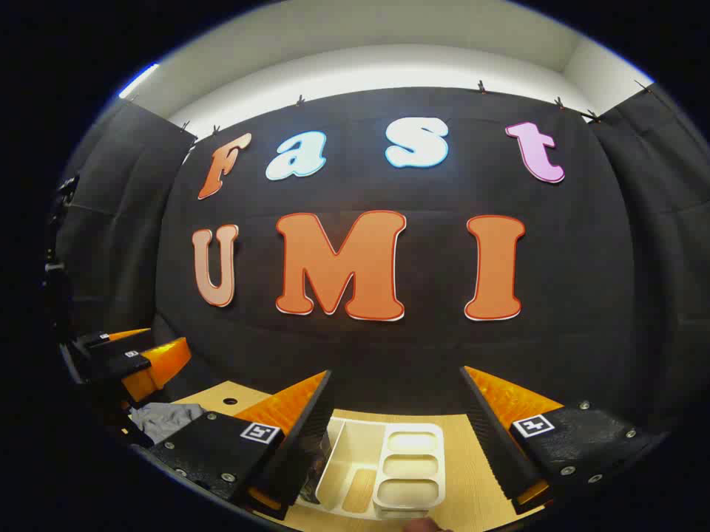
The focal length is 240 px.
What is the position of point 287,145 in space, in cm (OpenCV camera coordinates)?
(-24.8, -46.8, 69.7)

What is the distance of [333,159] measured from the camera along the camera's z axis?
633mm

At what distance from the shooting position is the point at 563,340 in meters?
0.444

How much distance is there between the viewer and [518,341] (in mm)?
485

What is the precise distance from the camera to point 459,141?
54.3cm

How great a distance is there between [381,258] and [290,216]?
0.958 ft

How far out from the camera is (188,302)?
2.502 feet

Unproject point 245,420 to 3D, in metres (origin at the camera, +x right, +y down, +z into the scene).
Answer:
(-0.050, 0.072, 0.071)

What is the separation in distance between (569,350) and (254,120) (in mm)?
1498

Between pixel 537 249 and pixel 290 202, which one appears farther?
pixel 290 202

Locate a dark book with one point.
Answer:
[322,453]

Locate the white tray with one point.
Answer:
(387, 465)

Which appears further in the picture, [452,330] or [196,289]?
[196,289]

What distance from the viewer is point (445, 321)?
532mm

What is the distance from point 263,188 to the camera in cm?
68.8

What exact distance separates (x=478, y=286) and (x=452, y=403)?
0.399 meters

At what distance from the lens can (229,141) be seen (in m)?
0.802

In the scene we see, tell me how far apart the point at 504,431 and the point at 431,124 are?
2.557ft

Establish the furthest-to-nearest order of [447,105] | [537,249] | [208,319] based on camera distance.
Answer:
[208,319], [447,105], [537,249]
